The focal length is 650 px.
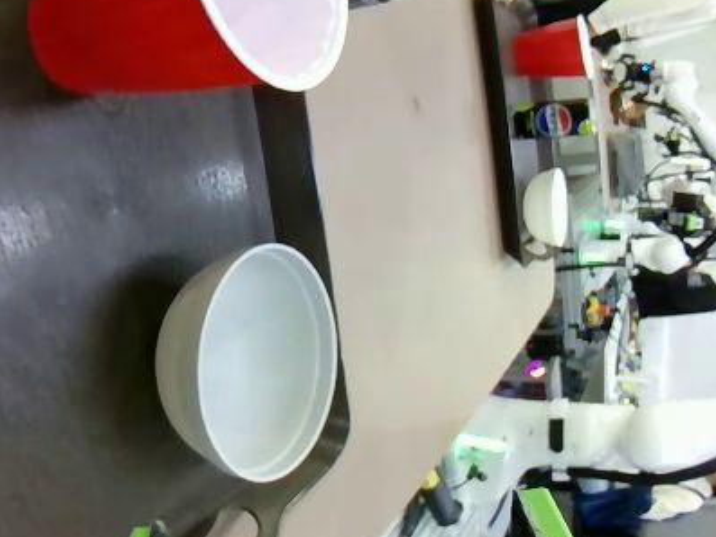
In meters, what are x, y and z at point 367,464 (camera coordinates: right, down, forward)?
(0.008, 0.158, 0.512)

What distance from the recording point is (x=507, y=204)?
872 mm

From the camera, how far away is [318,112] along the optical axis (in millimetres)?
451

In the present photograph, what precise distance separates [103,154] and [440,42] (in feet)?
1.625

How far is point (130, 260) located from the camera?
0.290 metres

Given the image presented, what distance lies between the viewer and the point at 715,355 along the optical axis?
2505 millimetres

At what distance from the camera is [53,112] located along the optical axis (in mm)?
249

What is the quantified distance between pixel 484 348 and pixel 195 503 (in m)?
0.525

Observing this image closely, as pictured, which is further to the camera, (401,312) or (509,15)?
(509,15)

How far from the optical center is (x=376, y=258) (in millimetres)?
526

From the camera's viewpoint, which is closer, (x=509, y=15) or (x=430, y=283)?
(x=430, y=283)

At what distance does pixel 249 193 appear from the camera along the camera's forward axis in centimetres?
37.4

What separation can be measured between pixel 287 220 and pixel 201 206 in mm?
72

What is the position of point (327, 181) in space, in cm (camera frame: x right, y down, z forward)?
(-2.1, -6.2, 46.0)

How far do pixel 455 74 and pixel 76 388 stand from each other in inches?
22.89

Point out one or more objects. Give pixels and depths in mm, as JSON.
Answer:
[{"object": "bowl", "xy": [253, 359], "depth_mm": 351}]

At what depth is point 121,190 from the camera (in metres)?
0.286

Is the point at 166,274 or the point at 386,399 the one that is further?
the point at 386,399
